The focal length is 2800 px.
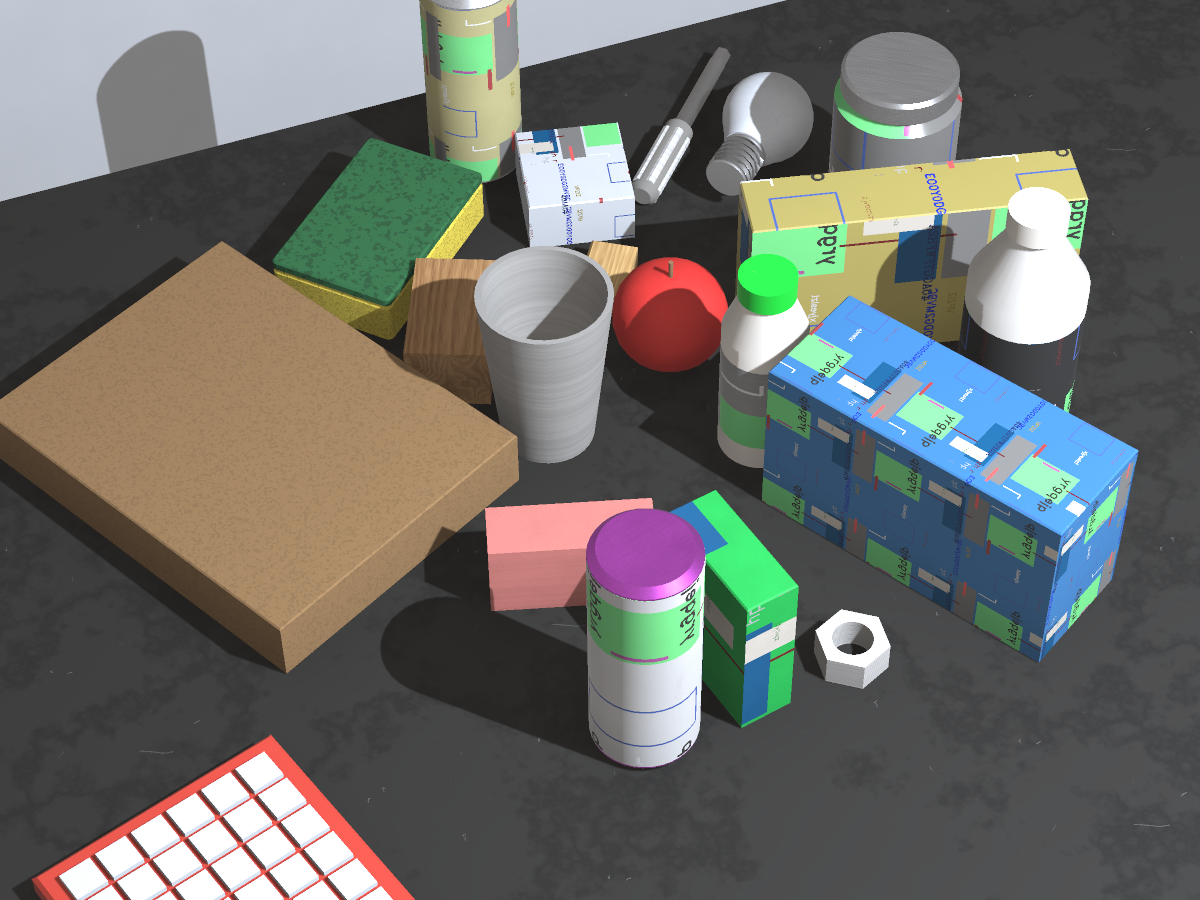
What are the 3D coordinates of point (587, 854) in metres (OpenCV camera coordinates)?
(-0.006, 0.187, 1.290)

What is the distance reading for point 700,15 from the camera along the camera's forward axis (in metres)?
2.017

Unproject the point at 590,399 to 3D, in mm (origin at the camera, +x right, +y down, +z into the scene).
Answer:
(-5, -26, 1426)

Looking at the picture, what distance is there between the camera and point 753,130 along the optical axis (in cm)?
156.4

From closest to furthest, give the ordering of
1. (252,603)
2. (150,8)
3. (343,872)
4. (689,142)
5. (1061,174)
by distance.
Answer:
(343,872), (252,603), (1061,174), (689,142), (150,8)

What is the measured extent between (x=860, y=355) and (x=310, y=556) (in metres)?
0.286

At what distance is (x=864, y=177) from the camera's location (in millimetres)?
1454

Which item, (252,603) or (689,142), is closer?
(252,603)

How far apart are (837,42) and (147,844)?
680 millimetres

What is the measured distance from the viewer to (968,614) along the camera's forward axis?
4.512 feet

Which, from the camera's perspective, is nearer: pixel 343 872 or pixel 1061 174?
pixel 343 872

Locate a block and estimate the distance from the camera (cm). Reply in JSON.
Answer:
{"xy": [448, 327], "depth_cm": 146.7}

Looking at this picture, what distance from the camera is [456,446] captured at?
1.413m

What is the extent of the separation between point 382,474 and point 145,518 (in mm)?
119

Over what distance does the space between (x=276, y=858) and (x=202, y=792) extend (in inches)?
2.07

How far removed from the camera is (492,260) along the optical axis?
1500 mm

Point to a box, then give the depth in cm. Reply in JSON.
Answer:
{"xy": [945, 476], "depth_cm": 132.0}

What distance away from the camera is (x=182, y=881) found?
1.265m

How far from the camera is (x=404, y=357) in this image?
1.457 meters
